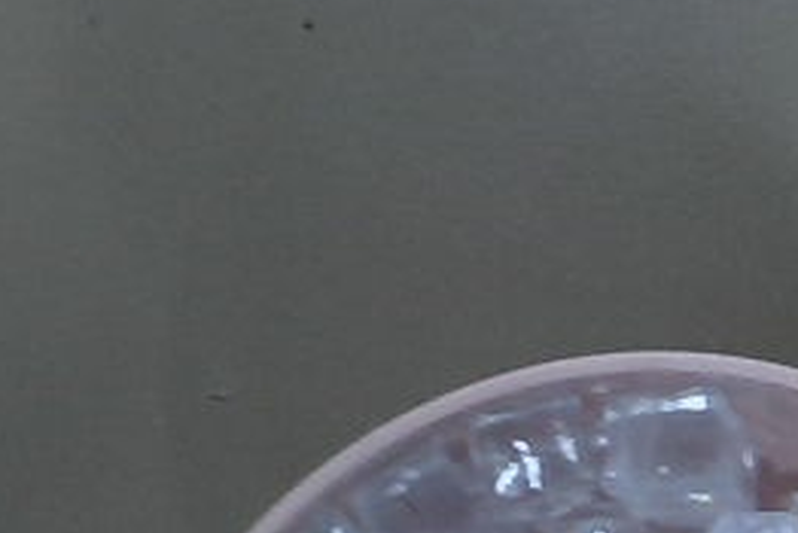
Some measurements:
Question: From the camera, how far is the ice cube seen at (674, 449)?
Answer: 27.6 centimetres

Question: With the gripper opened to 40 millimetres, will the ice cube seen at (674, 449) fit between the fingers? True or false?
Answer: True

